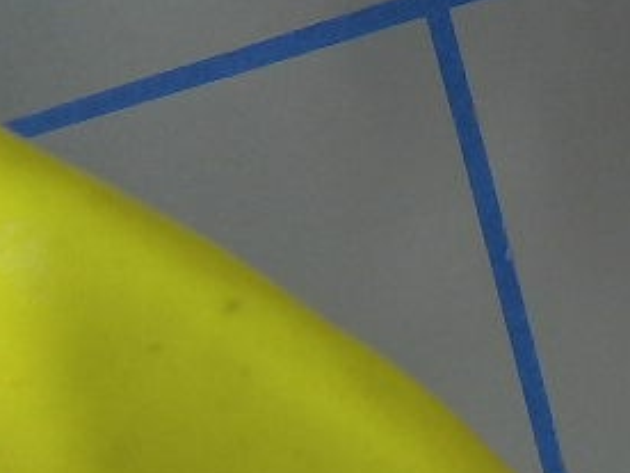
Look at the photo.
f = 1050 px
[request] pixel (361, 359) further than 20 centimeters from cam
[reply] no
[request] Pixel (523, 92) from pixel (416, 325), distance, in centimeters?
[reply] approx. 10.9 centimeters
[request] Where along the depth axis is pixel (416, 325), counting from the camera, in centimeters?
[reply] approx. 44.0 centimeters
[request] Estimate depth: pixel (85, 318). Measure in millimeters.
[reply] approx. 104 millimeters
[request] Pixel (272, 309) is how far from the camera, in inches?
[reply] approx. 4.3 inches
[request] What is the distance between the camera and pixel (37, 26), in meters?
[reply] approx. 0.505 meters
